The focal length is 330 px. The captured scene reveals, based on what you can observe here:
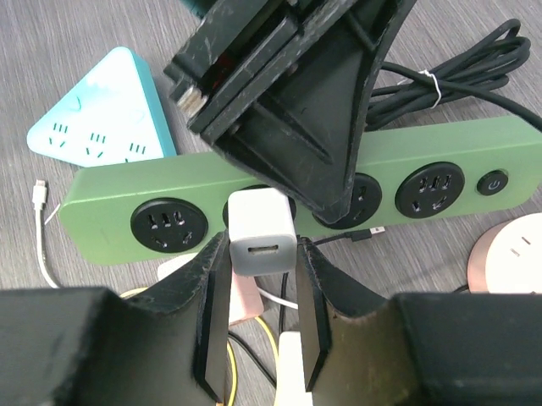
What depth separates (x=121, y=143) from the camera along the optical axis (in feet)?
0.972

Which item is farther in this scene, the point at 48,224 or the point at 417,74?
the point at 48,224

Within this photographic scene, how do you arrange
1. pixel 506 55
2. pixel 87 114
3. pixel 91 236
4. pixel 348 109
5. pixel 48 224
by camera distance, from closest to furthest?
pixel 348 109
pixel 91 236
pixel 506 55
pixel 87 114
pixel 48 224

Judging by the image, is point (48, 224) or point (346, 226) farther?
point (48, 224)

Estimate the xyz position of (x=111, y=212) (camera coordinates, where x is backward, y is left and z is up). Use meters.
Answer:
(-0.154, 0.075, -0.005)

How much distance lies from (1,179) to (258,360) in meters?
0.321

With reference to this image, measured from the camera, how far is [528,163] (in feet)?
0.546

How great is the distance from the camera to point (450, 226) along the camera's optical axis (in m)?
0.280

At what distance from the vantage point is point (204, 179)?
0.154m

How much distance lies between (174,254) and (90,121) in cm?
20.0

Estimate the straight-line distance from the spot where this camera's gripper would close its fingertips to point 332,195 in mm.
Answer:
37

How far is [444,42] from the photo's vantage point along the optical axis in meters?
0.319

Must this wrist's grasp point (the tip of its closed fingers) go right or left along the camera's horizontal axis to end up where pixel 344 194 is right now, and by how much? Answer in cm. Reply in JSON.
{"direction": "right", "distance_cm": 3.6}

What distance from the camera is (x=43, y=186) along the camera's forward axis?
1.086 feet

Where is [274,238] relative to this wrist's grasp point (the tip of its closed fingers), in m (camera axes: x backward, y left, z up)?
(0.017, -0.004, 0.003)

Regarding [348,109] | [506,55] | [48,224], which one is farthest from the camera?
[48,224]

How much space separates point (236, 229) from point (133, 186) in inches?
2.22

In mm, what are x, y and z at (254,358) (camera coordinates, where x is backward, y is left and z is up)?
(-273, 15, -129)

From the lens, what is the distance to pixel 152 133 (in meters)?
0.292

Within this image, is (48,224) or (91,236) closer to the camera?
(91,236)

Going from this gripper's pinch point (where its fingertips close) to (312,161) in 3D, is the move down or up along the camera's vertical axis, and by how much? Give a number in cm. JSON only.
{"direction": "up", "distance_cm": 3.5}

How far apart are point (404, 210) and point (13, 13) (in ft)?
1.618

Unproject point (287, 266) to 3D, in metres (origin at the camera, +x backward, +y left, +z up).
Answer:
(-0.102, -0.005, -0.020)

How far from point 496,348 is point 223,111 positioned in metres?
0.099

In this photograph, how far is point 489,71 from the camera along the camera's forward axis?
27.9 centimetres

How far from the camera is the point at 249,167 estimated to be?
0.130 meters

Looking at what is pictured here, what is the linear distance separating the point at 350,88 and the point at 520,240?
0.209m
